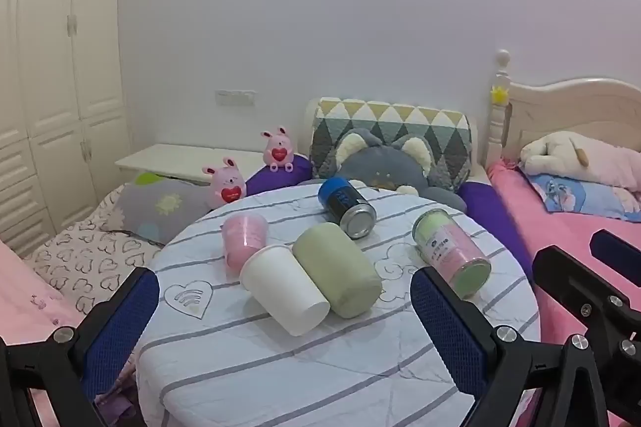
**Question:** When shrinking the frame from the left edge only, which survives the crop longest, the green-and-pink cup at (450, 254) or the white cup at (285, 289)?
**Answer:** The green-and-pink cup

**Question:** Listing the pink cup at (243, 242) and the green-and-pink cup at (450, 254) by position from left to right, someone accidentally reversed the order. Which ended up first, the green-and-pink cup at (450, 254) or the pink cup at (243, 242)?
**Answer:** The green-and-pink cup

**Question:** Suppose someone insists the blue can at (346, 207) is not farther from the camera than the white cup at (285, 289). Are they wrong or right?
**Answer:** Wrong

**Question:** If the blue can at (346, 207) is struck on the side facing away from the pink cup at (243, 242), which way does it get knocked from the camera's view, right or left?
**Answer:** Left

